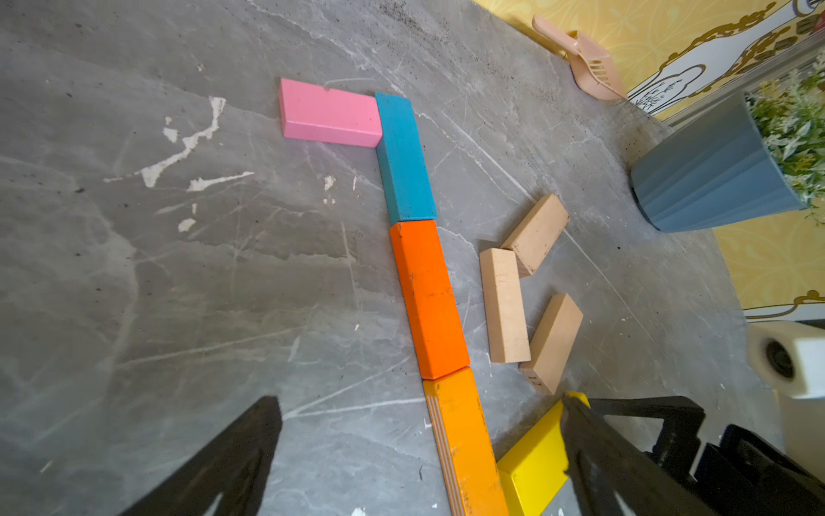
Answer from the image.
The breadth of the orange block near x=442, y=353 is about 3.1 cm.
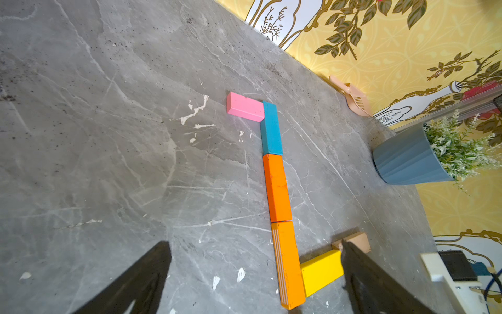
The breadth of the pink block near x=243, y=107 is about 3.1 cm.
